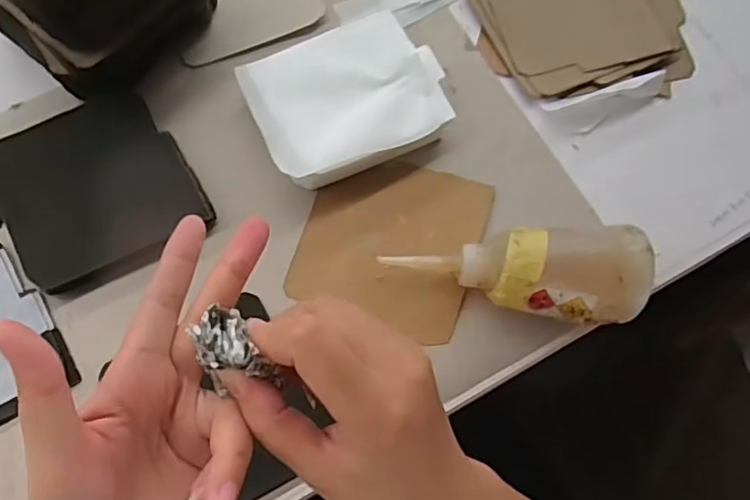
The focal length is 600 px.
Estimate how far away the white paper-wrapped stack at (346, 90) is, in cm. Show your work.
Opposite edges: (263, 140), (442, 67)
Real size: about 15.0 cm
Apparent size = sqrt((442 - 263)^2 + (140 - 67)^2) = 193 px
Depth = focal length * real size / apparent size = 600 * 15.0 / 193 = 46.6 cm
